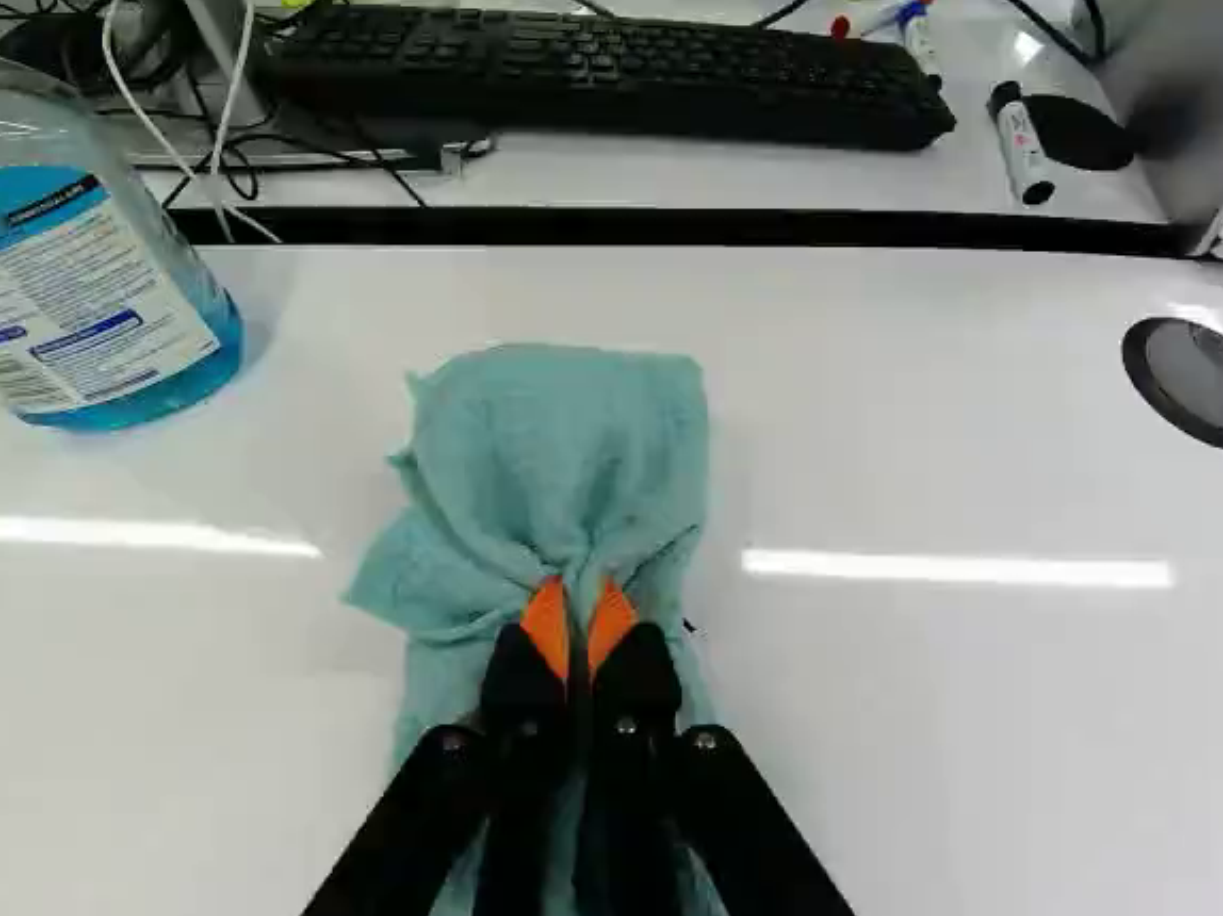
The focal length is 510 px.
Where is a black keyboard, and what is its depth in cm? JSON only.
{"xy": [495, 69], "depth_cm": 32.3}
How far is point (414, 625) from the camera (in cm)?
18.1
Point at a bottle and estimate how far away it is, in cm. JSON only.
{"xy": [30, 263], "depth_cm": 18.0}
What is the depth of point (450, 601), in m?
0.175
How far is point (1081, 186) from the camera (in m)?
0.325
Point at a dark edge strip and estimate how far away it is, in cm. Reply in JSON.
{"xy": [721, 229], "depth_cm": 31.5}
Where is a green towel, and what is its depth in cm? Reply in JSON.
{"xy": [557, 459], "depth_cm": 17.6}
